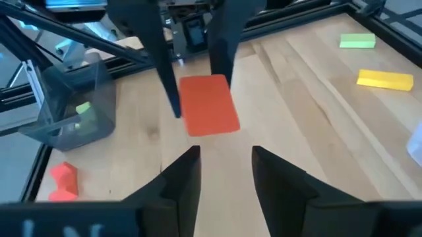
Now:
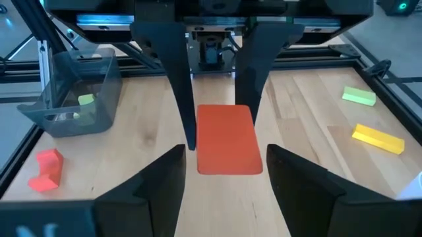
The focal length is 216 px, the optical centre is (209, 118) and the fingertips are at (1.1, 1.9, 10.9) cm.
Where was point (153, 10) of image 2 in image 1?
out of view
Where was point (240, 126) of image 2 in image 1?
[217, 92]
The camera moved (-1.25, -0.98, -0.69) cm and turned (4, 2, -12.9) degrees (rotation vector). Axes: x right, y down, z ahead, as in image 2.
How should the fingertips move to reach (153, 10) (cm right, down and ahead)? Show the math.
Match in image 1: out of view, so can't triangulate
Depth ≈ 11.9 cm
Right of the camera = (x − centre x) × depth ÷ focal length = (153 − 209) × 11.9 ÷ 216 = -3.1 cm
Down from the camera = (y − centre y) × depth ÷ focal length = (10 − 118) × 11.9 ÷ 216 = -6.0 cm
From the fingertips = (right, down, depth) − fingertips = (-3.1, -6.0, 11.9) − (1.1, 1.9, 10.9) = (-4.2, -7.9, 1.0) cm
Between the fingers? no
